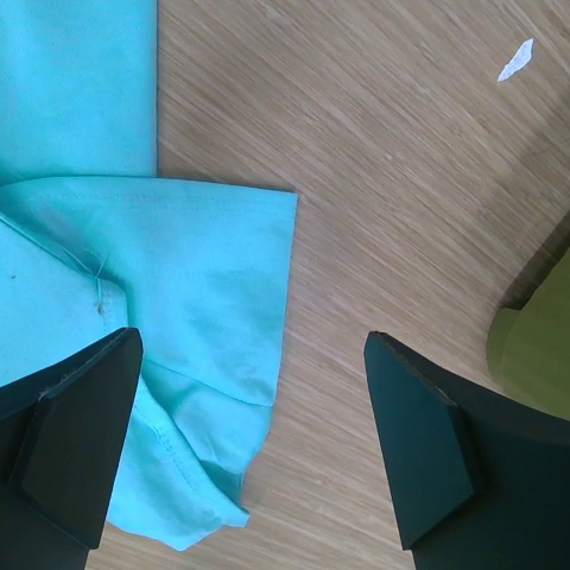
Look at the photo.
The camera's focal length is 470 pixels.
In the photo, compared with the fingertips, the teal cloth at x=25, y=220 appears higher.
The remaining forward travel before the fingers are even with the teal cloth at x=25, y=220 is 9.1cm.
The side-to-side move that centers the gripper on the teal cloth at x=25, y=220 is 11.5cm to the left.
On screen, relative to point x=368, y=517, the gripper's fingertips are higher.
